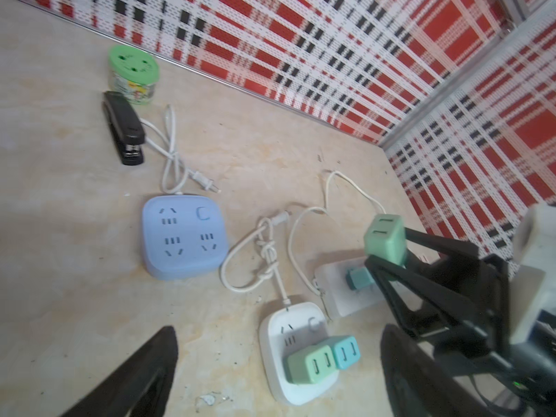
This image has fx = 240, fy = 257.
In this picture, how far from the camera is the plug seen at 310,364?
(A) 9.7 inches
(B) 15.5 inches
(C) 40.0 inches
(D) 24.9 inches
A
What direction, left or right, puts the gripper in line with the plug seen at 310,364?
(A) left
(B) right
B
